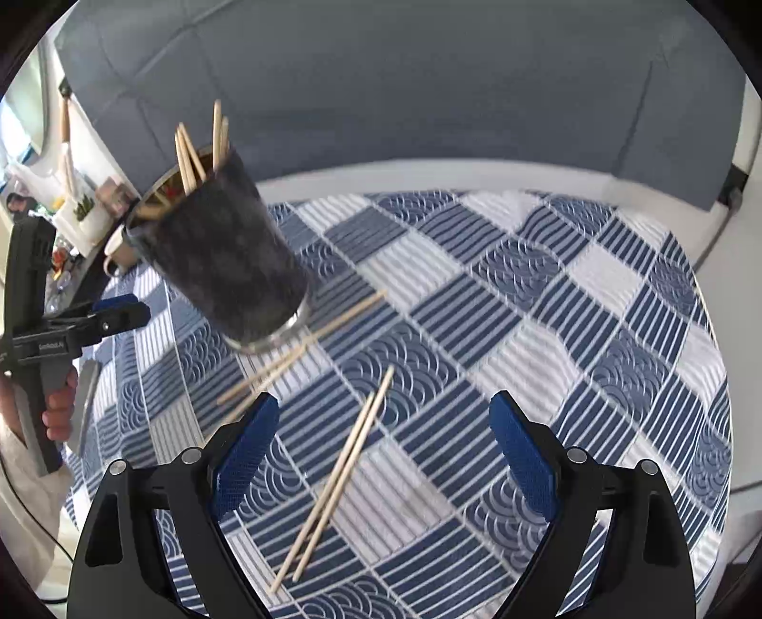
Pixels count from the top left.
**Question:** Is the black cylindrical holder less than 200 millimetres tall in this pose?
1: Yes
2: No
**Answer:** 1

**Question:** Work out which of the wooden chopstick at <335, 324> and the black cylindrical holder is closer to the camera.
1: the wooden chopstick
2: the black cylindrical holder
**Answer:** 2

